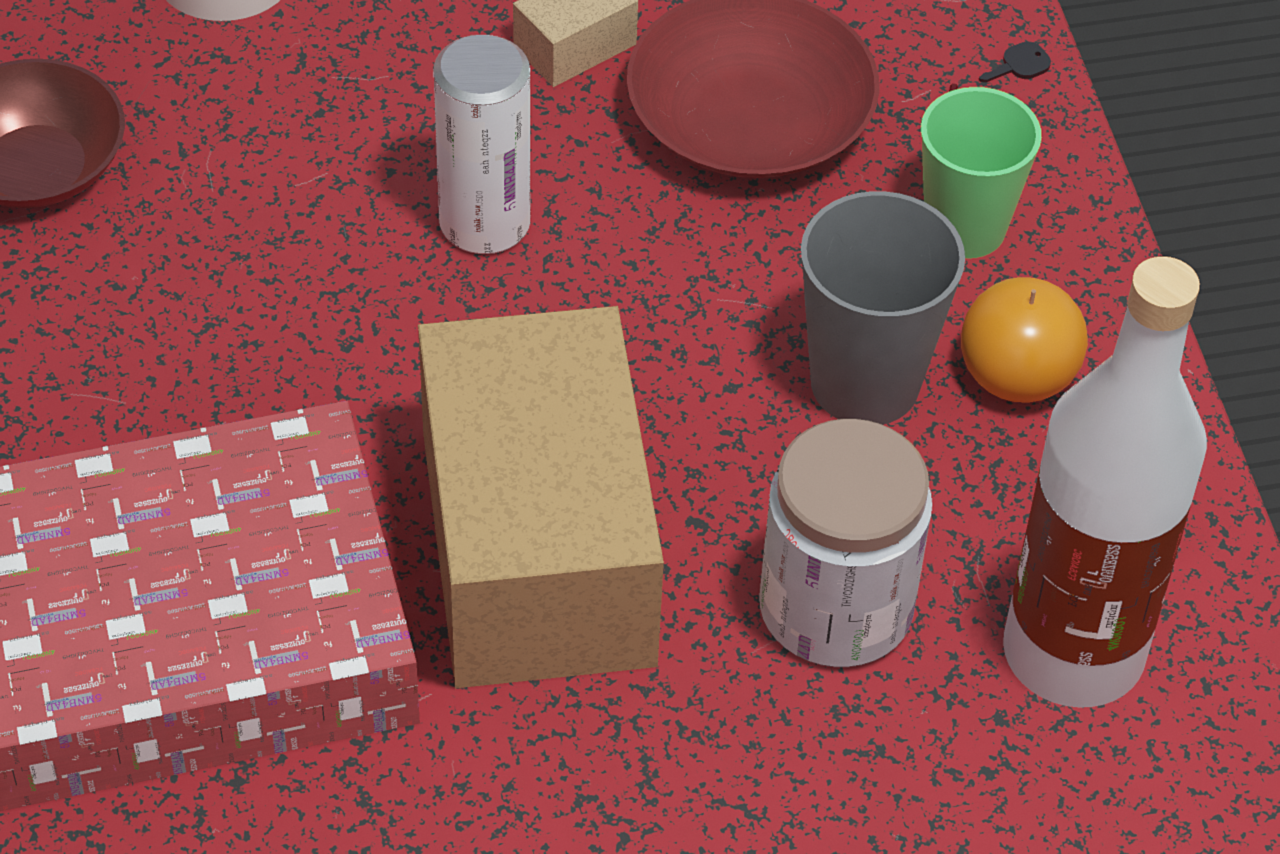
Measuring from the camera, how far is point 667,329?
176.9 centimetres

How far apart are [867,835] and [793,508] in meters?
0.172

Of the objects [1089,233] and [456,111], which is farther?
[1089,233]

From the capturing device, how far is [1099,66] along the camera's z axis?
315.0cm

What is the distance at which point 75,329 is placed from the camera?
5.768ft

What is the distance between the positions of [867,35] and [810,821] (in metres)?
0.560

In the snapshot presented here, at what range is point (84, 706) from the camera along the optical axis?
1.537m

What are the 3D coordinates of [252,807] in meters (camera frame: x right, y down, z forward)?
(-0.197, 0.193, 1.573)

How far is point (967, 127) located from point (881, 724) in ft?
1.248

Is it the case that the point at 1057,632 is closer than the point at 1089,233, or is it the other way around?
the point at 1057,632

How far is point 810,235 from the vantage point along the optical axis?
1669mm

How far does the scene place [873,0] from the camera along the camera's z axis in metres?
1.934

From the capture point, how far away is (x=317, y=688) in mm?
1554

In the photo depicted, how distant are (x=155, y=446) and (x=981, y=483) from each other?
0.451 meters

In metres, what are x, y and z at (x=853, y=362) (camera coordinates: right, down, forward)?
(0.116, -0.035, 1.677)

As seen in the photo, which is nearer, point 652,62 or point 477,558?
point 477,558

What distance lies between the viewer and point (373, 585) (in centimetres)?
158.5
